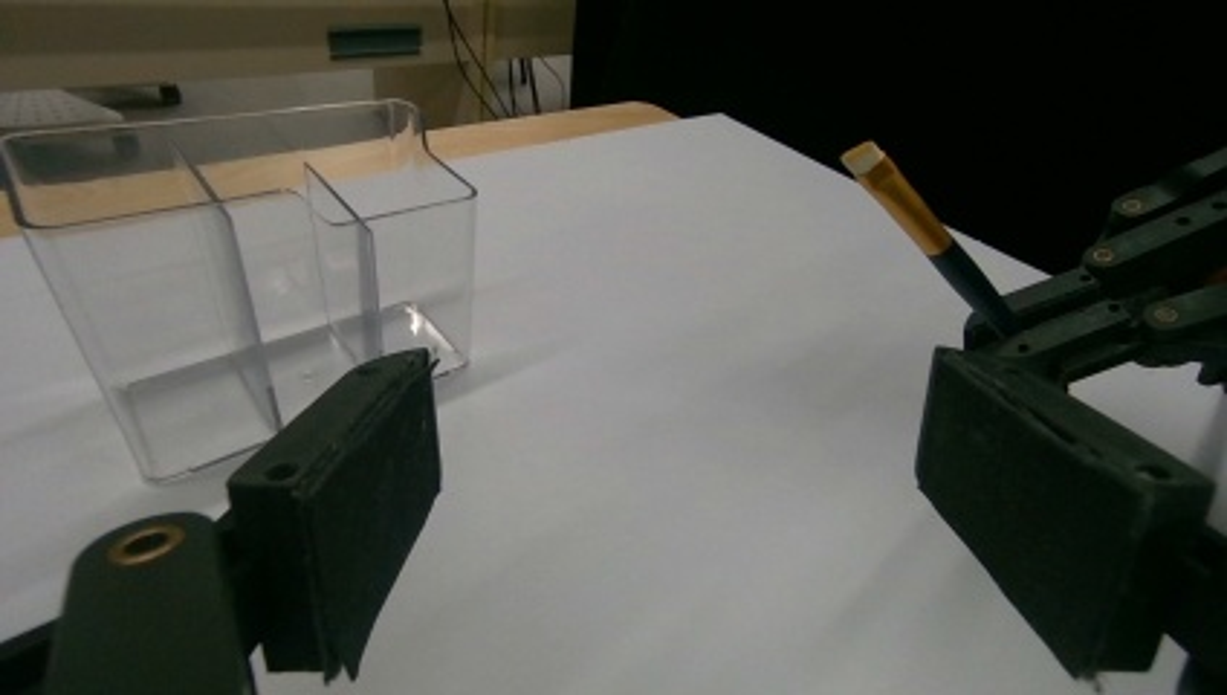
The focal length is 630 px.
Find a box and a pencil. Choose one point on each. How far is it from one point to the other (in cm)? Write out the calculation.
Box: pixel (250, 238), depth ≈ 18.6 cm
Pencil: pixel (875, 169), depth ≈ 13.6 cm
Gap in the image plane ≈ 16.5 cm
Depth gap = 18.6 − 13.6 = 5.0 cm
Distance = √(gap in the image plane² + depth gap²) = √(16.5² + 5.0²) = 17.2 cm
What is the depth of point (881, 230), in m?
0.48
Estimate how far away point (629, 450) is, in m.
0.26
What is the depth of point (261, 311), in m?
0.20
